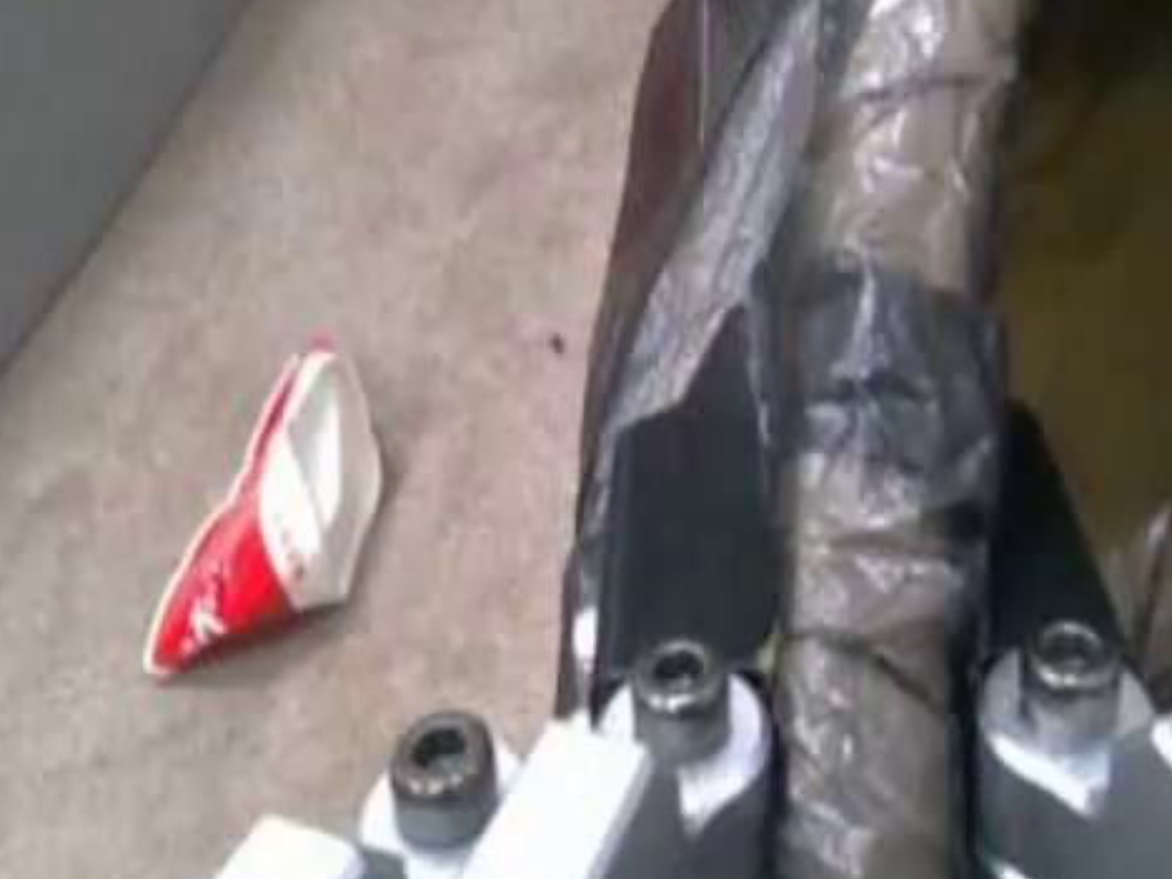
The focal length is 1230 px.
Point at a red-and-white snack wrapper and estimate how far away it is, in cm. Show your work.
Location: (274, 514)
Edge pixels: (220, 501), (353, 571)
Span in pixels = √((353 - 220)² + (571 - 501)²) = 150 px
True span ≈ 7.2 cm
Distance from the camera = focal length × true span / span in pixels = 1230 × 7.2 / 150 = 59.0 cm
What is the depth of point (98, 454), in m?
0.695
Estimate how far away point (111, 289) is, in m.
0.772
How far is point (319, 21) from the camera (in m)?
0.938
